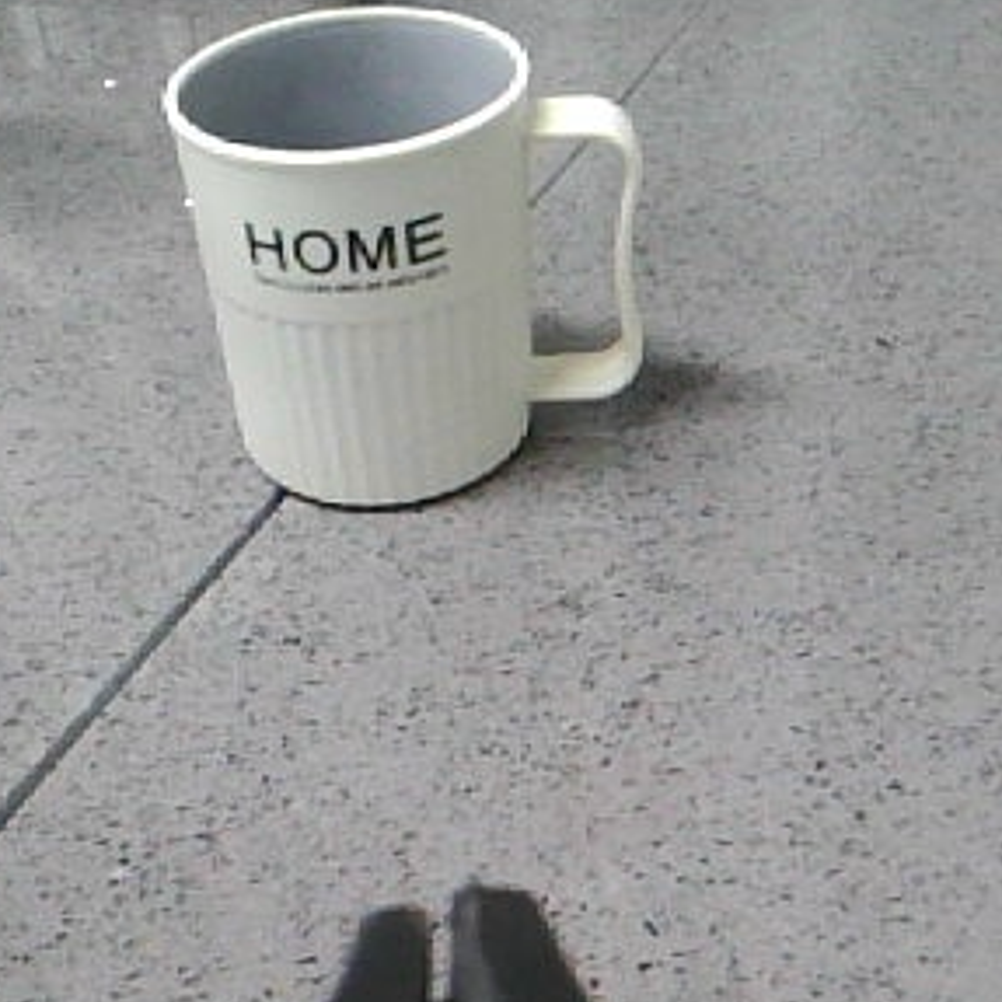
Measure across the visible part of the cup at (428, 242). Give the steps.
Real span ≈ 11.4 cm
Edges: (373, 8), (483, 474)
Apparent span = √((483 − 373)² + (474 − 8)²) = 479 px
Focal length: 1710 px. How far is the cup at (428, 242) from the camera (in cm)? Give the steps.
Depth = focal length × real span / apparent span = 1710 × 11.4 / 479 = 40.7 cm
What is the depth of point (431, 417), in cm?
40.5
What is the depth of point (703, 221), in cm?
52.1
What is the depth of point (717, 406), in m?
0.446
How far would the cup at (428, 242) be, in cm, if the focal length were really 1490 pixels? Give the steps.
Depth = focal length × real span / apparent span = 1490 × 11.4 / 479 = 35.5 cm
